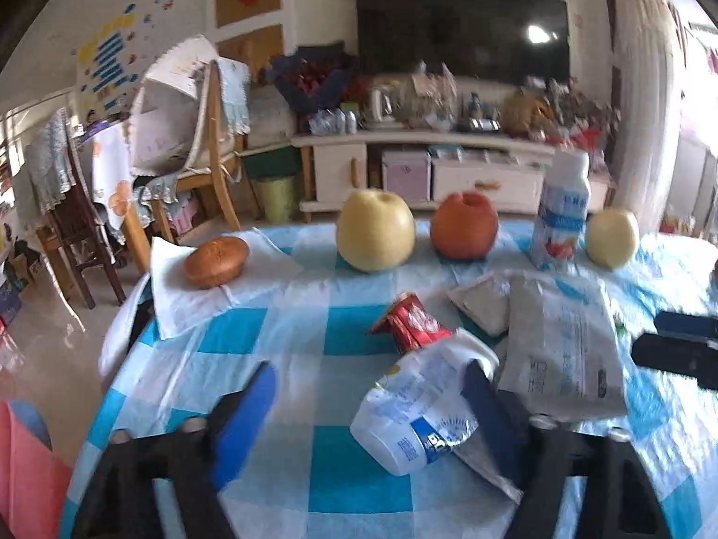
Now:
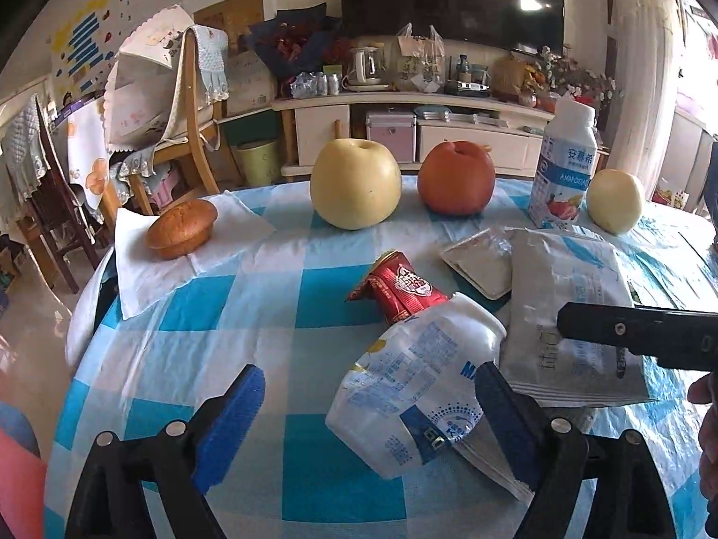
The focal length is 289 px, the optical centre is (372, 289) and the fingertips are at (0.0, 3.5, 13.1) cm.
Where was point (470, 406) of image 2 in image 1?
[466, 419]
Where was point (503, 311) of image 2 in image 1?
[501, 345]
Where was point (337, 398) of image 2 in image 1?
[360, 411]
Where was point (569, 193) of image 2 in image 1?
[565, 236]
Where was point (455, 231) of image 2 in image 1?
[461, 274]
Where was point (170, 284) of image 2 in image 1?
[206, 311]
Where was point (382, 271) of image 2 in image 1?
[398, 310]
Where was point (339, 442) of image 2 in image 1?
[359, 447]
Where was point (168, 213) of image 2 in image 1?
[205, 247]
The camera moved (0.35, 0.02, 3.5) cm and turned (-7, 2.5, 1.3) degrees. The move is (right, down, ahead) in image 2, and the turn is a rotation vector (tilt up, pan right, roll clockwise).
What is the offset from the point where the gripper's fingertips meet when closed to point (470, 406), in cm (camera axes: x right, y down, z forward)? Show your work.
In image 1: (466, 419)
Lens distortion: too large to triangulate
Depth by eye ≈ 11.2 cm
Right of the camera ≈ 4.2 cm
Down from the camera ≈ 5.0 cm
Offset = (right, down, depth) - fingertips = (4.2, 5.0, 11.2) - (0.0, 3.5, 13.1) = (4.2, 1.5, -1.9) cm
Between the fingers? maybe
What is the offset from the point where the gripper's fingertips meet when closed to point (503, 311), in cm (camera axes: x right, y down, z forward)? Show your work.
In image 1: (501, 345)
Lens distortion: too large to triangulate
Depth by eye ≈ 16.7 cm
Right of the camera ≈ 8.2 cm
Down from the camera ≈ 1.4 cm
Offset = (right, down, depth) - fingertips = (8.2, 1.4, 16.7) - (0.0, 3.5, 13.1) = (8.2, -2.1, 3.6) cm
Between the fingers? no
